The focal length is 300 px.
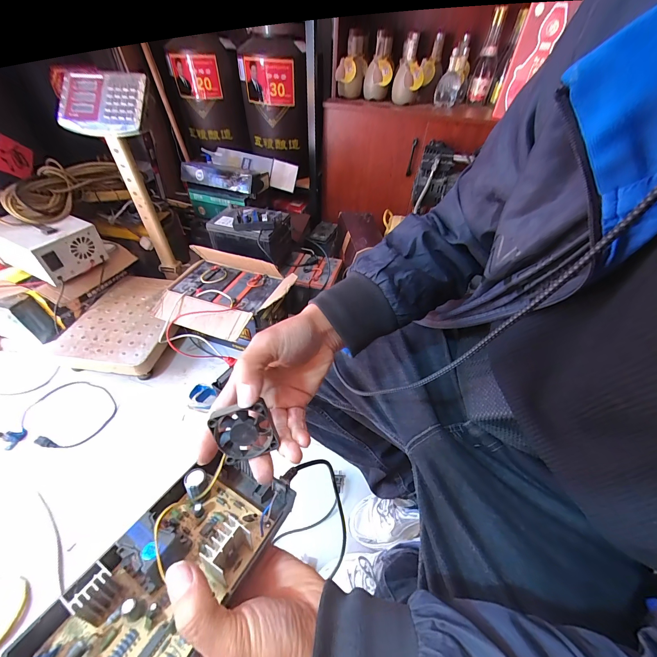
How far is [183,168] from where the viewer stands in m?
1.145

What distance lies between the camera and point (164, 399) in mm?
889

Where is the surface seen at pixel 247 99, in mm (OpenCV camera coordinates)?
(-288, -812, 1058)

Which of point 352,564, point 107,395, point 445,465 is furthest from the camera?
point 107,395

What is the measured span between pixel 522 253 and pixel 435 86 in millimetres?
1201

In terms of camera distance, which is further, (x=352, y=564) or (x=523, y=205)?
(x=352, y=564)

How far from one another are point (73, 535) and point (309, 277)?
0.900m

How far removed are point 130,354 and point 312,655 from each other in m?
0.904

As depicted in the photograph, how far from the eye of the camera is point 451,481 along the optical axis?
1.106 feet

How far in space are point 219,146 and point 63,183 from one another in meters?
0.558

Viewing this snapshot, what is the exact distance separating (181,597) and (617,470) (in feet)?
1.027

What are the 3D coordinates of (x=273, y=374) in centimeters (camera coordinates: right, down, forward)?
(-5.6, 4.7, 30.6)

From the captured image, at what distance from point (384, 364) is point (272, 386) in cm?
20.9

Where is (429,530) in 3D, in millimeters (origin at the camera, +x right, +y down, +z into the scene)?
(108, 217, 320)

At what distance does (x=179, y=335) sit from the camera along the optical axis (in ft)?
3.057

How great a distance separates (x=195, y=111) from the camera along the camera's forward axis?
1127 millimetres

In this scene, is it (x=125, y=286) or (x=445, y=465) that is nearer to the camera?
(x=445, y=465)

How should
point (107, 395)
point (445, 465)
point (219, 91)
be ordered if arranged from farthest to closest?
point (219, 91) > point (107, 395) > point (445, 465)

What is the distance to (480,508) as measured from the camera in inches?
12.33

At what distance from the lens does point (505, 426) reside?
12.86 inches

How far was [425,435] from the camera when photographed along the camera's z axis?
380 mm

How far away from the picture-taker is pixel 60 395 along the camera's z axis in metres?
0.872

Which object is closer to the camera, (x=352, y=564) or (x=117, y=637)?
(x=117, y=637)
